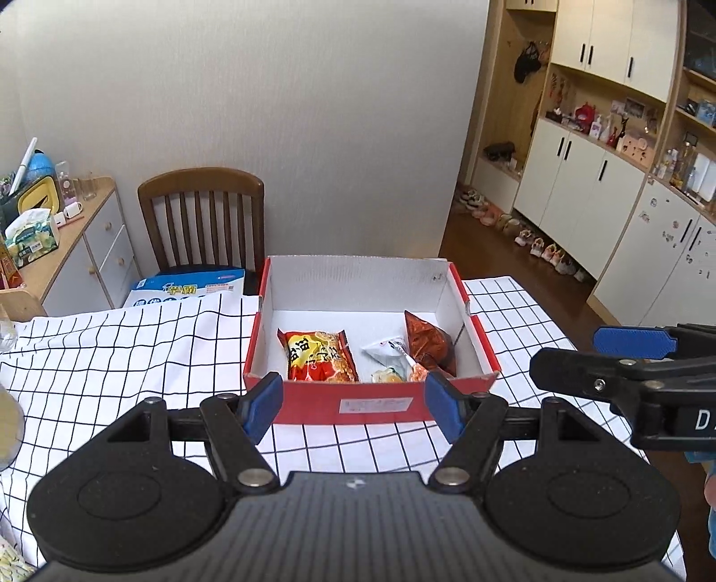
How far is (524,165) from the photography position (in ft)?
7.511

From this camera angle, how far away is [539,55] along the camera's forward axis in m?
2.004

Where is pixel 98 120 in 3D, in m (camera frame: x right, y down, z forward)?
(-0.813, -0.567, 0.717)

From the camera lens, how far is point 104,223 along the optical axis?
2.629 ft

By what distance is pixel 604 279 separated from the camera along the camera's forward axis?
172.4cm

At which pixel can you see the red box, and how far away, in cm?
(372, 403), 36.1 cm

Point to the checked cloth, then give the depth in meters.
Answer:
(112, 354), 0.427 meters

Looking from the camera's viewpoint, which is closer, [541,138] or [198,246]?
[198,246]

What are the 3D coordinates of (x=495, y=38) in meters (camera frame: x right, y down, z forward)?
(1.225, -2.247, 2.045)

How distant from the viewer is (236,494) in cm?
5.5

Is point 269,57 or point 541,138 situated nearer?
point 269,57

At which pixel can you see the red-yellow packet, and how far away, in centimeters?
(320, 356), 41.7 centimeters

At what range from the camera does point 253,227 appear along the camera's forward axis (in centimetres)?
103.4

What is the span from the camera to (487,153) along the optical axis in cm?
269.0

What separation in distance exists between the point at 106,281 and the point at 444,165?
127.2 centimetres

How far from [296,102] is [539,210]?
6.749 ft

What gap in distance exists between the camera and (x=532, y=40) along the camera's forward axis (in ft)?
6.619

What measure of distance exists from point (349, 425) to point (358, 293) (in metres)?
0.211

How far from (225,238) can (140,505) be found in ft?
3.781

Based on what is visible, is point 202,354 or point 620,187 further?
point 620,187
